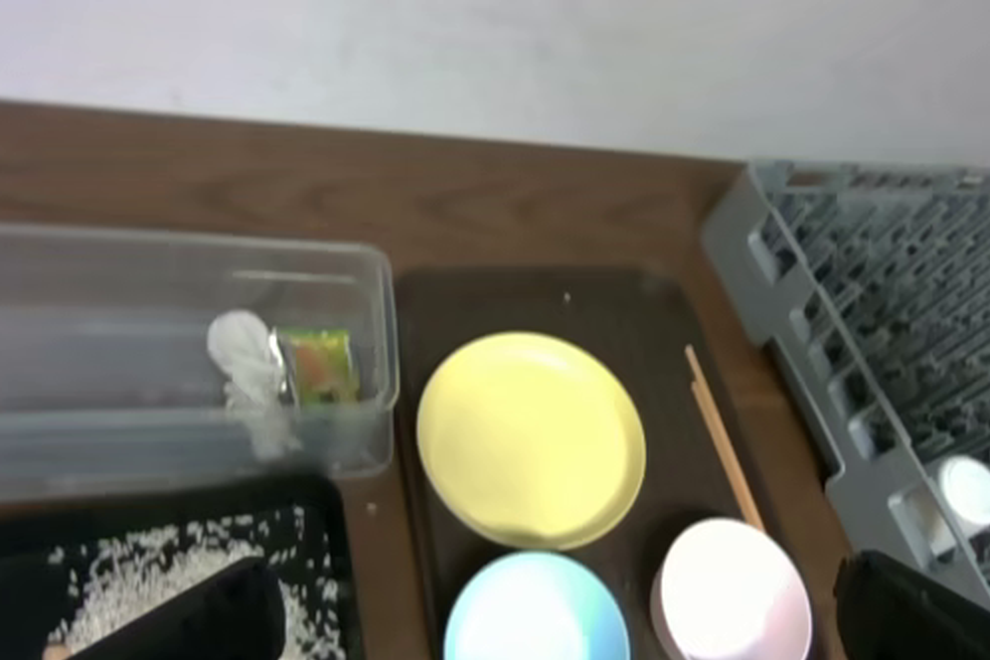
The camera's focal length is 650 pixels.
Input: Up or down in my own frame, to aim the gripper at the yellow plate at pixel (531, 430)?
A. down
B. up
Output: A
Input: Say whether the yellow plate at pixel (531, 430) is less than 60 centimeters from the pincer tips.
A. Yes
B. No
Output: A
